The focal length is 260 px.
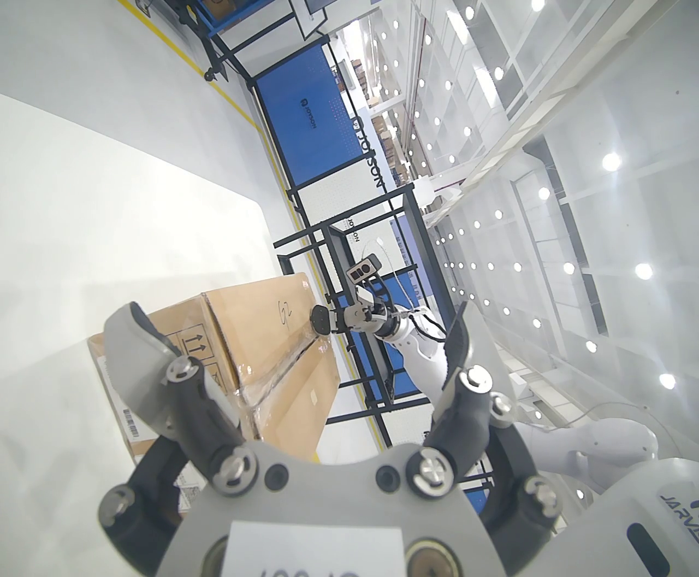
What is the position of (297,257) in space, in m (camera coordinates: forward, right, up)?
(2.805, -0.387, 0.379)

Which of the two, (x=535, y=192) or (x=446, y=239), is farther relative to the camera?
(x=446, y=239)

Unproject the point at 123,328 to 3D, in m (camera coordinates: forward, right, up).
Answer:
(0.085, -0.071, -0.012)

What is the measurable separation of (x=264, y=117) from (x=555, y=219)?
4599 millimetres

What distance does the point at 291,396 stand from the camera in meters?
0.315

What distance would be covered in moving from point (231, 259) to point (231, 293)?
357 millimetres

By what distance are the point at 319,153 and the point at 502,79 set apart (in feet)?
10.303

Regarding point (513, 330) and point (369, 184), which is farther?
point (513, 330)

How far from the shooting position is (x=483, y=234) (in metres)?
5.264

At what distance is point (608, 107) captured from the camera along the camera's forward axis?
9.730ft

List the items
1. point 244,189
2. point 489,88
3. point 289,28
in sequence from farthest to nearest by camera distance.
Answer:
point 489,88 → point 289,28 → point 244,189

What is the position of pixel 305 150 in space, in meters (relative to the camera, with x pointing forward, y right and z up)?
(3.072, -0.339, 1.693)

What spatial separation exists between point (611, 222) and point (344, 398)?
4.276 m

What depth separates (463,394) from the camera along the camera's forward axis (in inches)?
2.93

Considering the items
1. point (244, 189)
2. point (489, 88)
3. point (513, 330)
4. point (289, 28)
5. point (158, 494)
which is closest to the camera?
point (158, 494)

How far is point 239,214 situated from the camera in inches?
26.90

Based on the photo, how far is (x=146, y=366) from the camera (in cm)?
8.1

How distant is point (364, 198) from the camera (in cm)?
301.8

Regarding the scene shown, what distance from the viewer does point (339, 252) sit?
107.5 centimetres

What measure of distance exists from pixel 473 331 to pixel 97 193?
0.454 meters

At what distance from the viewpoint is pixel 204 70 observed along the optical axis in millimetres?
2136

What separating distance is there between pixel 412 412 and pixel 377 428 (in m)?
0.469

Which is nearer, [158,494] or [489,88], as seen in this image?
[158,494]
